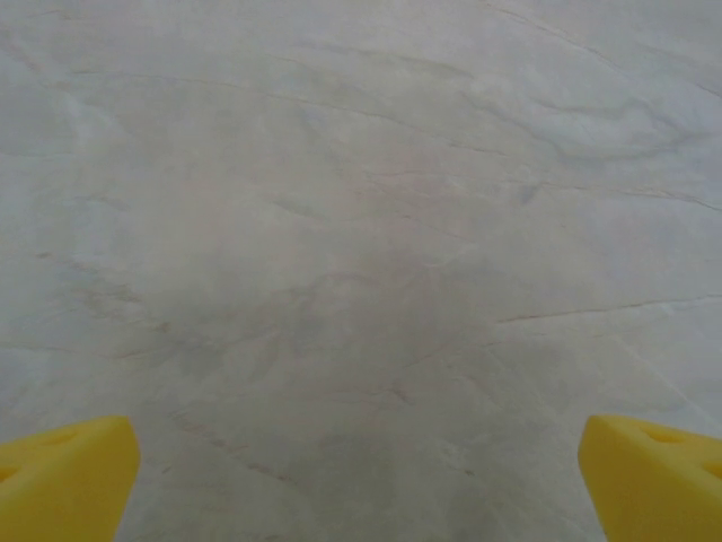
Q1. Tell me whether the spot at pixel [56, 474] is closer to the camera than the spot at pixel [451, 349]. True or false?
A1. true

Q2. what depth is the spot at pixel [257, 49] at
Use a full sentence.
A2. Measured from the camera, the spot at pixel [257, 49] is 189 mm away.

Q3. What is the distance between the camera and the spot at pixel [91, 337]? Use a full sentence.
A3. The range from the camera to the spot at pixel [91, 337] is 136 mm.

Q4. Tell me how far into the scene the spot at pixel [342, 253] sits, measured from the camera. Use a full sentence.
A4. The estimated depth of the spot at pixel [342, 253] from the camera is 151 mm.

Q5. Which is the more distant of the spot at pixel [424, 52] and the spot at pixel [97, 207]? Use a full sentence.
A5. Of the spot at pixel [424, 52] and the spot at pixel [97, 207], the one sitting further away is the spot at pixel [424, 52].

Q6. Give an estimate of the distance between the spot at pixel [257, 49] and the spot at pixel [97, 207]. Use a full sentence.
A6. Measured in 3D, the distance from the spot at pixel [257, 49] to the spot at pixel [97, 207] is 94 mm.

